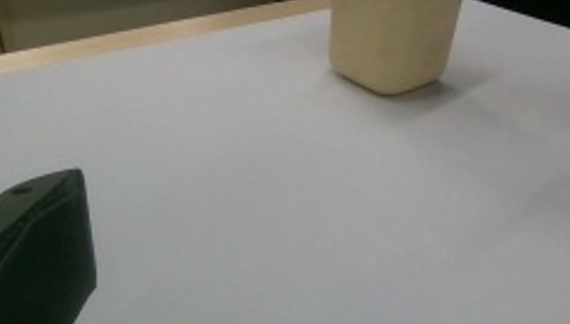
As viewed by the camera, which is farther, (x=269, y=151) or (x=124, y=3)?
(x=124, y=3)

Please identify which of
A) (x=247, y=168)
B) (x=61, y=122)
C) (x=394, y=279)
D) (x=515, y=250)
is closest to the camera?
(x=394, y=279)

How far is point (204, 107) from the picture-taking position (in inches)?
15.34

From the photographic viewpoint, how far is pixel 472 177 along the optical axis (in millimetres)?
331

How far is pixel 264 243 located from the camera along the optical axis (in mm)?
270

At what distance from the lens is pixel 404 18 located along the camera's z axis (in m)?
0.379

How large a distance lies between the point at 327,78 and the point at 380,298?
0.245 m

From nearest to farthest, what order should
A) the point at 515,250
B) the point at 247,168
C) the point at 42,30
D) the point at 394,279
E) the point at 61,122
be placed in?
the point at 394,279, the point at 515,250, the point at 247,168, the point at 61,122, the point at 42,30

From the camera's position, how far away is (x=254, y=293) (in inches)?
9.46

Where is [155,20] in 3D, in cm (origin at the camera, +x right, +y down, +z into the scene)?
(-41.4, -45.5, 167.9)

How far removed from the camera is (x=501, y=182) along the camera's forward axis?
0.328 meters

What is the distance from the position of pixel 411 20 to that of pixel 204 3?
1.506 meters

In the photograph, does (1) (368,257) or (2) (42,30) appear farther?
(2) (42,30)

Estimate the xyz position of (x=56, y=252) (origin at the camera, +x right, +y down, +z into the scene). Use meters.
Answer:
(-0.033, 0.013, 0.076)

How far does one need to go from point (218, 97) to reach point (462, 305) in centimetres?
24.0

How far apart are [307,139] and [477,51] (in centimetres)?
25.6

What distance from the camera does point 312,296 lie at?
24.1cm

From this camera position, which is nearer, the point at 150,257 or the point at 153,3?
the point at 150,257

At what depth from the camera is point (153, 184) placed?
306 millimetres

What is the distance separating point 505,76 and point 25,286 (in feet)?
1.564

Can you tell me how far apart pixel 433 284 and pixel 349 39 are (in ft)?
0.746

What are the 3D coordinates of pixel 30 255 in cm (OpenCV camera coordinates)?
(-3.3, 1.2, 6.9)

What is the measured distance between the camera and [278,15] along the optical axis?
0.639m
